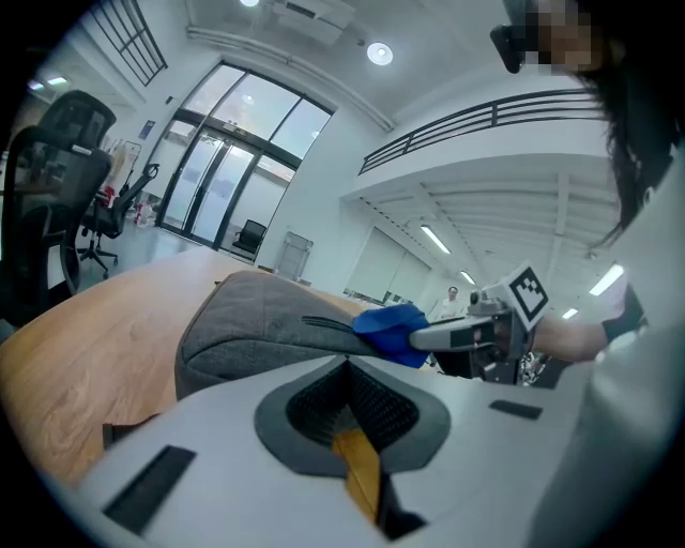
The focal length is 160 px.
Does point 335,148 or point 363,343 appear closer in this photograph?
point 363,343

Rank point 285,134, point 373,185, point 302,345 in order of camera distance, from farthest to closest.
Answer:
point 285,134 > point 373,185 > point 302,345

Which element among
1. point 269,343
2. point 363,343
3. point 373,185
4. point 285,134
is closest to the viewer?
point 269,343

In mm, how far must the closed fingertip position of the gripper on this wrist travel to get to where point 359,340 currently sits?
109

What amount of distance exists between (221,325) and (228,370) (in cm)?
4.4

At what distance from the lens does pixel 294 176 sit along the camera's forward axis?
3.291 meters

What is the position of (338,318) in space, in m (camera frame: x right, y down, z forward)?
(-0.009, 0.063, 0.233)

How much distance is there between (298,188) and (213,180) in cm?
201.6

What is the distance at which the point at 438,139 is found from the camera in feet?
5.933

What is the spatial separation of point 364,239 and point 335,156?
2.295 meters

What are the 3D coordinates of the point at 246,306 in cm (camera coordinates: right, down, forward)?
(-11.2, 3.5, 16.5)

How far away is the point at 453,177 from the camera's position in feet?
4.975

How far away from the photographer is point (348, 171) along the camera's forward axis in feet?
12.208

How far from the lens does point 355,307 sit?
102.3 centimetres

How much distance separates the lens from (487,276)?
4340 millimetres

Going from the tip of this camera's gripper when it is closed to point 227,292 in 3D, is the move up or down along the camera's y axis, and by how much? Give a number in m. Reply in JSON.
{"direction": "up", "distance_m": 0.030}

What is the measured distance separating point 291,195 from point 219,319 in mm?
3903

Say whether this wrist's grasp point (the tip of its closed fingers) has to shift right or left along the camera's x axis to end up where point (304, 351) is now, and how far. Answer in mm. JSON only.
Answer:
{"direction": "left", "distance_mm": 49}

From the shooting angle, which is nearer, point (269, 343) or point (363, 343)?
point (269, 343)

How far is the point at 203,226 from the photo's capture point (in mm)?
2939

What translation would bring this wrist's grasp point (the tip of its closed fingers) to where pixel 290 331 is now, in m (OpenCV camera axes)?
(-0.065, 0.005, 0.051)

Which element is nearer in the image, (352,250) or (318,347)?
(318,347)

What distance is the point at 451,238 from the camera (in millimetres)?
3279

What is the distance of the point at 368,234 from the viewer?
14.570ft

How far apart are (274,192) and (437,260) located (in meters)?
6.064

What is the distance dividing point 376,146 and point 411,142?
1892 millimetres

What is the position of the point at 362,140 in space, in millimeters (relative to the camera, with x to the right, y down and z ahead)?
(459, -3648, 3608)
